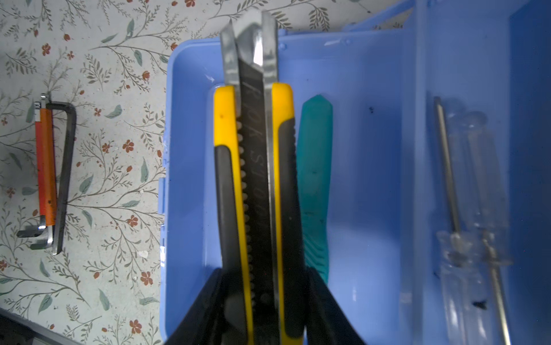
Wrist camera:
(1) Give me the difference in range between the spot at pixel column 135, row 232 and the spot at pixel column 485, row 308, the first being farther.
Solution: It's 6.6 inches deeper.
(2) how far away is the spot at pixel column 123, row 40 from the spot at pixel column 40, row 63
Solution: Just about 5.7 inches.
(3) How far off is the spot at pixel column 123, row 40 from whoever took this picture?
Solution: Maybe 10.7 inches.
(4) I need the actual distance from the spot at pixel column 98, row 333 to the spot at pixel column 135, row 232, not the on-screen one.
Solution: I'd say 5.7 inches.
